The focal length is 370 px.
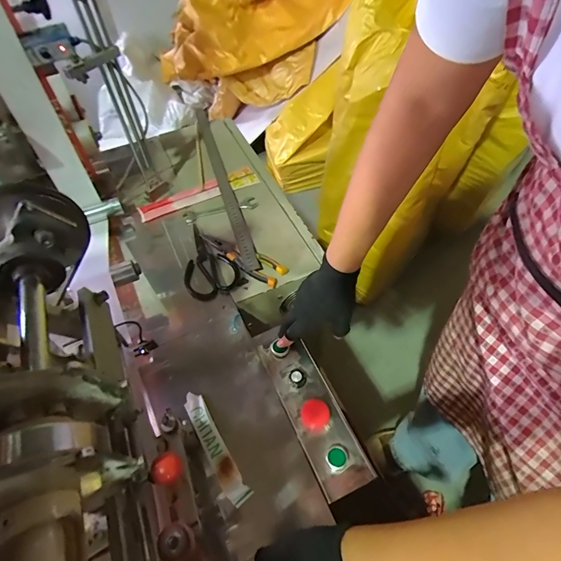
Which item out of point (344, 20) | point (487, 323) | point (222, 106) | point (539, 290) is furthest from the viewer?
point (222, 106)

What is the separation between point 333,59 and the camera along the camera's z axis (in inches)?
60.08

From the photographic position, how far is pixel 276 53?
1.556 metres

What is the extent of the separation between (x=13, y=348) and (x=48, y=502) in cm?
18.9

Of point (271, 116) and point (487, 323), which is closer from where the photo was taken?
point (487, 323)

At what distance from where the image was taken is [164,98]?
2158 millimetres

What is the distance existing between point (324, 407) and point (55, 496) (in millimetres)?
357

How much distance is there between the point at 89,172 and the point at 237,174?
315 mm

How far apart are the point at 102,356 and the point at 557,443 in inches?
23.82

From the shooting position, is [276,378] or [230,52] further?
[230,52]

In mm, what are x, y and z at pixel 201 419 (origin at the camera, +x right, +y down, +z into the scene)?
(-114, 200, 529)

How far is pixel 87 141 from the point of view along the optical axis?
2.835 ft

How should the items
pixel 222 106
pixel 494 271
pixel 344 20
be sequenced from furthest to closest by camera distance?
1. pixel 222 106
2. pixel 344 20
3. pixel 494 271

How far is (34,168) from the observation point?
83.1cm

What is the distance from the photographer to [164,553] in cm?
35.1

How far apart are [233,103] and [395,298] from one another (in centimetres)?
123.9

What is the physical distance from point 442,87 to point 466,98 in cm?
3.4

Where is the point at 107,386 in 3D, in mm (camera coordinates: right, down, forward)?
(-130, 79, 275)

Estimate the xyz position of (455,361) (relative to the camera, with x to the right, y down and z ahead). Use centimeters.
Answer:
(32.2, 15.0, 67.5)

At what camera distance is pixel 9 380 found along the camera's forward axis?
0.748 feet

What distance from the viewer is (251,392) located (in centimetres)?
54.8

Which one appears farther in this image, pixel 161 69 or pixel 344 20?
pixel 161 69

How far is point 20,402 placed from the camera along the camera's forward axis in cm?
24.3
